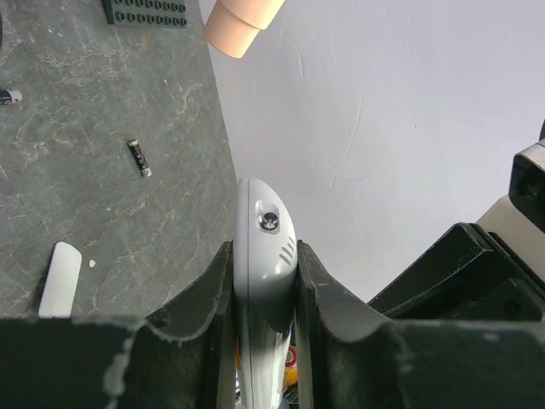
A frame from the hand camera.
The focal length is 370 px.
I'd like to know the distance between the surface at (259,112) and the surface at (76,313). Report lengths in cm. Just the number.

58.2

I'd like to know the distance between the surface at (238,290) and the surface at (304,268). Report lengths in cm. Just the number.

2.2

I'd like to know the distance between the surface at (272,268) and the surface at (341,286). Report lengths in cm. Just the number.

1.9

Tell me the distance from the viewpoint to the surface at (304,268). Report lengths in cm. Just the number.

11.1

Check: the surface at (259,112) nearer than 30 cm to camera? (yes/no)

No.

